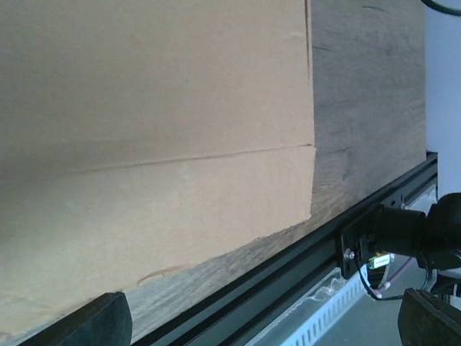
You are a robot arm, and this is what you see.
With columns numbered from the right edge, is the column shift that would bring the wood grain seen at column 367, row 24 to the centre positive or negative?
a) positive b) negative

a

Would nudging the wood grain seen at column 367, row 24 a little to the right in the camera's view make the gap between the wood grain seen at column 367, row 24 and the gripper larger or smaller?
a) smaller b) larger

b

